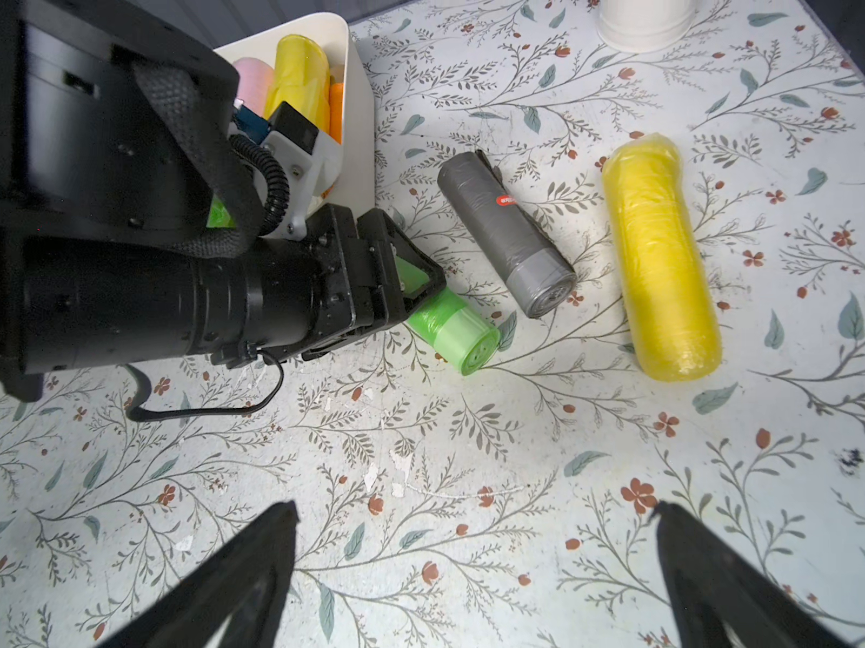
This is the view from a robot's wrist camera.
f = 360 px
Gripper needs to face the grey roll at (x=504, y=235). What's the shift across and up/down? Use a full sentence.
The sideways and vertical offset from the gripper's axis to the grey roll at (x=504, y=235) is 1.7 centimetres to the right and 1.6 centimetres up.
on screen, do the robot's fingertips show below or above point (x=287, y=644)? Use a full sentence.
In the frame, the robot's fingertips are above point (x=287, y=644).
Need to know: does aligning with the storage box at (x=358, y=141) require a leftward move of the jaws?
Yes.
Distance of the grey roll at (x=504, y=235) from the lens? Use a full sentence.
In this image, the depth of the grey roll at (x=504, y=235) is roughly 27.8 centimetres.
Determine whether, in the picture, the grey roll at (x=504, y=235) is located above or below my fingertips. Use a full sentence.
In the picture, the grey roll at (x=504, y=235) is above the fingertips.
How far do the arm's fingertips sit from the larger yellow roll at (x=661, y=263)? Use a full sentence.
Measured from the fingertips, the larger yellow roll at (x=661, y=263) is 20.2 centimetres away.
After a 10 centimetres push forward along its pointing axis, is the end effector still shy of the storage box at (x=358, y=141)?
Yes.
